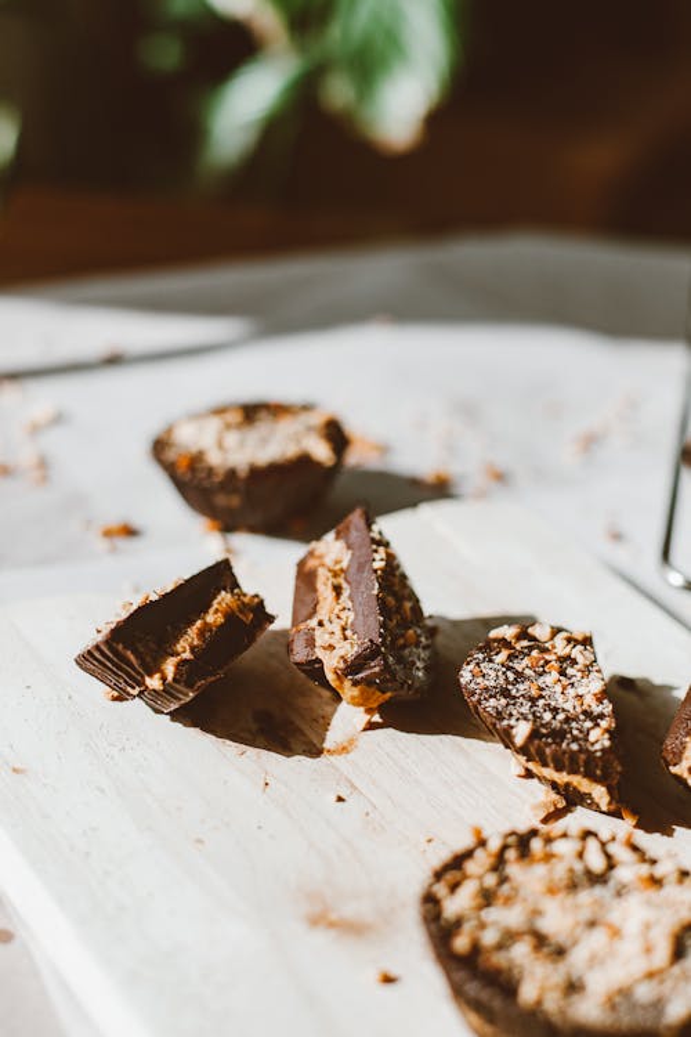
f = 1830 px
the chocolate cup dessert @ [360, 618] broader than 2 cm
yep
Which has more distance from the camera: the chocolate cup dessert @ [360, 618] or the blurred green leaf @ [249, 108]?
The blurred green leaf is further.
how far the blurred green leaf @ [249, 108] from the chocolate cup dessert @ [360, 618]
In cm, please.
Just about 55.8 cm.
